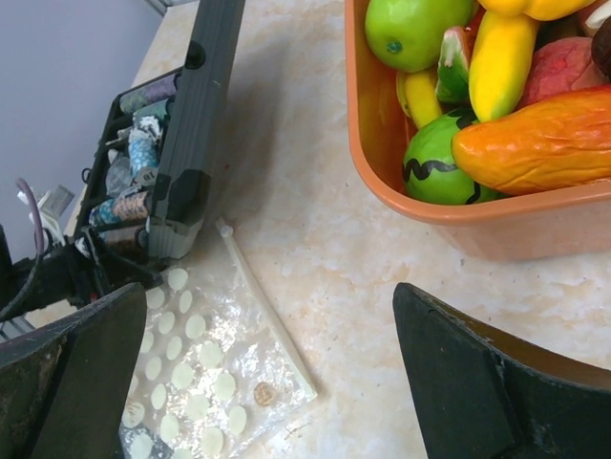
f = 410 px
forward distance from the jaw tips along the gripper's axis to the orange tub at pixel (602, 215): 7.3 centimetres.
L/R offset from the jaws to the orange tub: 18.3 centimetres to the right.
